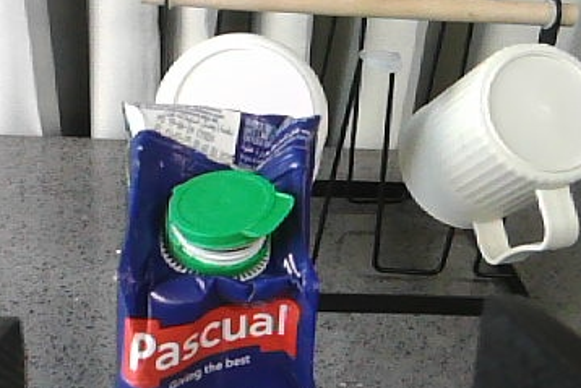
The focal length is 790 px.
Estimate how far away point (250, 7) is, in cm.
43.7
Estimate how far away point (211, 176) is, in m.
0.23
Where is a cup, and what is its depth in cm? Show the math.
Position in the image: (503, 143)
Endpoints: (453, 86), (575, 208)
Span in pixels = sqrt((575 - 453)^2 + (208 - 86)^2) = 173 px
Physical span: about 8.6 cm
Depth = focal length * physical span / span in pixels = 790 * 8.6 / 173 = 39.3 cm
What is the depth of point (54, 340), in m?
0.44
